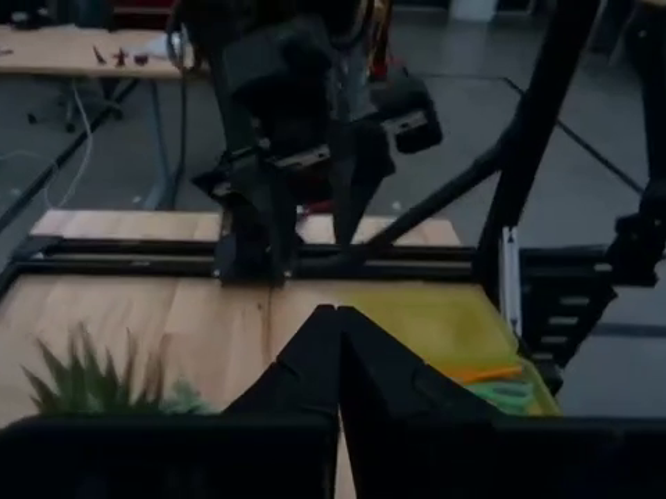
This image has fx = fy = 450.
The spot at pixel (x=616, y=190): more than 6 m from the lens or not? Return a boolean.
False
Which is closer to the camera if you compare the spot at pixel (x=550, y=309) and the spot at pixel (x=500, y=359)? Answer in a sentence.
The spot at pixel (x=500, y=359) is the nearer one.
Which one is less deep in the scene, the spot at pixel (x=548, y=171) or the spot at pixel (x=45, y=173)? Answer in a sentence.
The spot at pixel (x=45, y=173) is nearer the lens.
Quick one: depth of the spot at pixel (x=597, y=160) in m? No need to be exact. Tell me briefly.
Maybe 3.3 m.
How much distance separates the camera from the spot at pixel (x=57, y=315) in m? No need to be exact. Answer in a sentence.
It's about 0.6 m away.
